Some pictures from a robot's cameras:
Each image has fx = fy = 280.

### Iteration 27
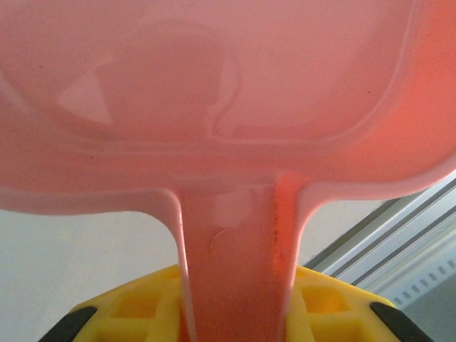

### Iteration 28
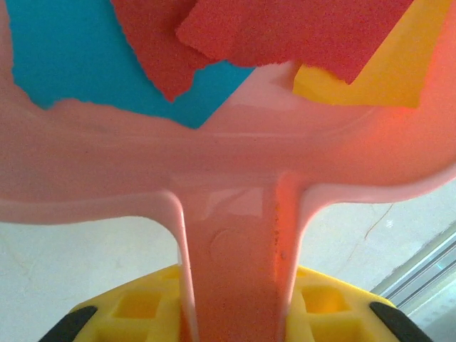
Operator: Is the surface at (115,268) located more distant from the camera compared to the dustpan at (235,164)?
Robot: yes
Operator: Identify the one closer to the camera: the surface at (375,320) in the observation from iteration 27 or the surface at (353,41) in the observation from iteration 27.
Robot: surface at (375,320) in the observation from iteration 27
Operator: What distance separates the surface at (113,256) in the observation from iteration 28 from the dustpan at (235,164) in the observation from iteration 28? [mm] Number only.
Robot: 85
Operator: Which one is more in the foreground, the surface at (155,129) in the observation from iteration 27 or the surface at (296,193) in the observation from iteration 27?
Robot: surface at (296,193) in the observation from iteration 27
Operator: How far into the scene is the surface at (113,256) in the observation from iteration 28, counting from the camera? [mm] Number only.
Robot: 125
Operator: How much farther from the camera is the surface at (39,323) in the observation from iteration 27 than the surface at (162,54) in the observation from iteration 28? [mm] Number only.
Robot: 148
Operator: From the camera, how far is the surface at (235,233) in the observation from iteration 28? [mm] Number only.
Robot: 65
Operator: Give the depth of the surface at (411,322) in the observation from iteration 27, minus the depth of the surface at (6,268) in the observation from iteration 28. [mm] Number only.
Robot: -55
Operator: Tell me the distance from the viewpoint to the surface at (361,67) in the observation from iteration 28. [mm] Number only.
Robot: 81
